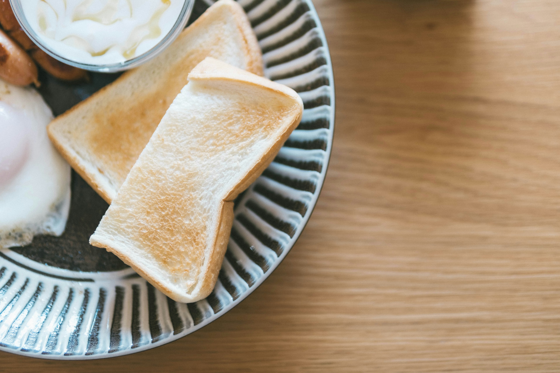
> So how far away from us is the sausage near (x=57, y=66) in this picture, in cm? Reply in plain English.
The depth at the sausage near (x=57, y=66) is 23.3 centimeters.
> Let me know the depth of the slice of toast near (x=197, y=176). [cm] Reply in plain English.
From where the picture was taken, the slice of toast near (x=197, y=176) is about 22.0 centimeters away.
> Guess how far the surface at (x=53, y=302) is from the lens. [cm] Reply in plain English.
Along the camera's viewing axis, the surface at (x=53, y=302) is 23.9 centimeters out.
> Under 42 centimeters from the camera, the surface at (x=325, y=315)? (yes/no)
yes
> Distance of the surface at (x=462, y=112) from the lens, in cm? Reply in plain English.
The camera sees the surface at (x=462, y=112) at a depth of 25.5 centimeters.
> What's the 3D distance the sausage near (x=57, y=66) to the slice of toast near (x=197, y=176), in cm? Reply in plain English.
Between the sausage near (x=57, y=66) and the slice of toast near (x=197, y=176), the distance is 10.0 centimeters.
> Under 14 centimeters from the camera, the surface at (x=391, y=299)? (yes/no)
no
